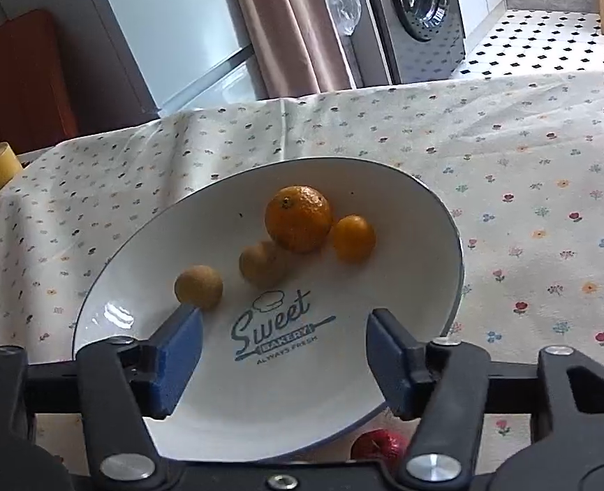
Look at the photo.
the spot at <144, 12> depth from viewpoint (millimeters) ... 953
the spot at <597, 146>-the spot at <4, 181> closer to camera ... spot at <597, 146>
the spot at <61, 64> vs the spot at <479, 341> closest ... spot at <479, 341>
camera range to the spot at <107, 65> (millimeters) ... 1008
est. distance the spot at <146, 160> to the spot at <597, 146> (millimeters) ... 398
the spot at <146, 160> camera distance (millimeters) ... 490
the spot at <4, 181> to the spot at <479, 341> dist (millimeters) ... 537
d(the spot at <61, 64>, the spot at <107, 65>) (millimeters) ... 200
